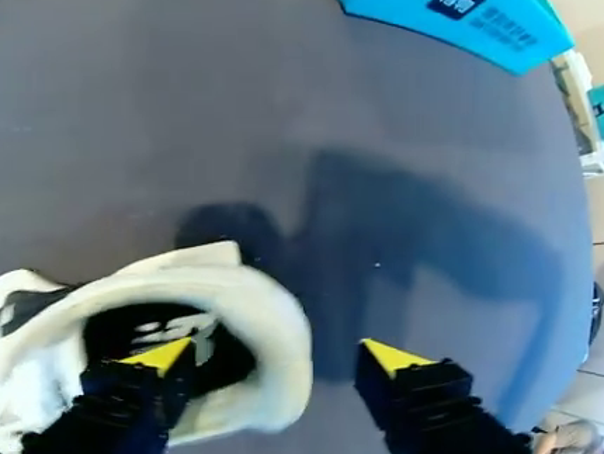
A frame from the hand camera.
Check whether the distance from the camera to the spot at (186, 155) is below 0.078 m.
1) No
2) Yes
1) No
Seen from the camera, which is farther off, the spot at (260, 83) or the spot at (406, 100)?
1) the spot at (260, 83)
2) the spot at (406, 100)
2) the spot at (406, 100)
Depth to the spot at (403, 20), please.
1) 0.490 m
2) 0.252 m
2) 0.252 m
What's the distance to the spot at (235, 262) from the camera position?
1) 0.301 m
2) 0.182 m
2) 0.182 m
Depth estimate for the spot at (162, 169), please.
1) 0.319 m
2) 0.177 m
2) 0.177 m
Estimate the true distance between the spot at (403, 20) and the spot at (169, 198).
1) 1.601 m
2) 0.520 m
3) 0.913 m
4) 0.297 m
4) 0.297 m
